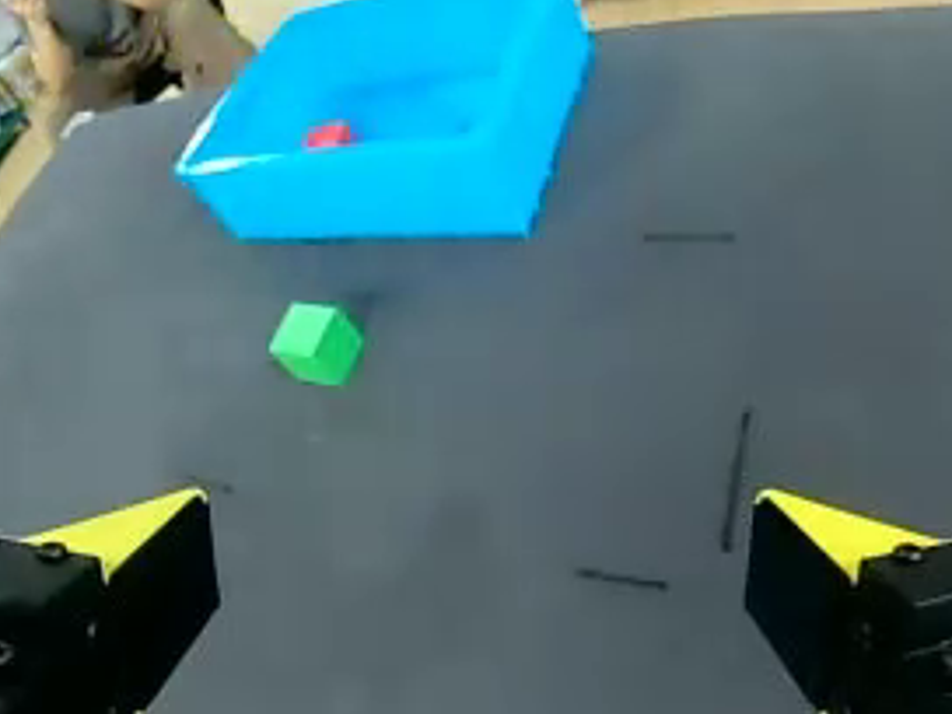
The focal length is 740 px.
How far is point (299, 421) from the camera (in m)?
0.363
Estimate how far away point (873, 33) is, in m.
0.387
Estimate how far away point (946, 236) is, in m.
0.288
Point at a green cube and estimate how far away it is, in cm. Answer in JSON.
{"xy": [316, 344], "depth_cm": 35.5}
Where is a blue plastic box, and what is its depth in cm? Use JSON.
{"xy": [456, 71], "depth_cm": 50.7}
